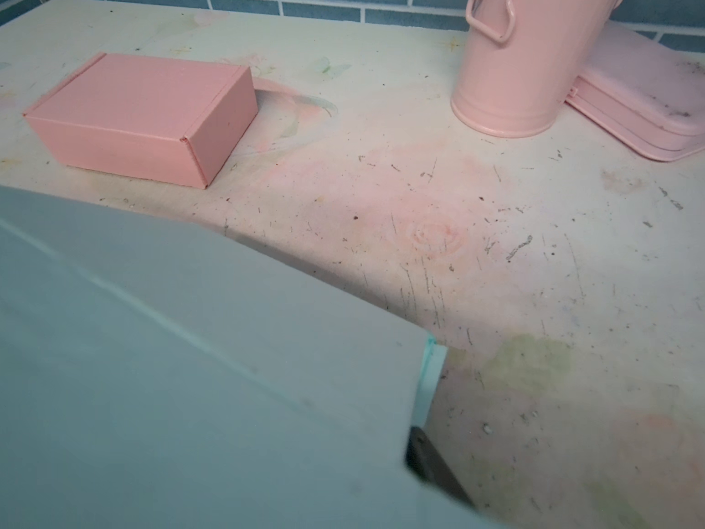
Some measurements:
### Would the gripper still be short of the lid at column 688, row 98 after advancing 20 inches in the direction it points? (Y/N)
N

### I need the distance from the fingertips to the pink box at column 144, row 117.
10.2 inches

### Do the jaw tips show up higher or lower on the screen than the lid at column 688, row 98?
Lower

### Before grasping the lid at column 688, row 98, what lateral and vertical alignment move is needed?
Right by 10.6 inches; up by 3.6 inches

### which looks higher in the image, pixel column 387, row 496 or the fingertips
The fingertips

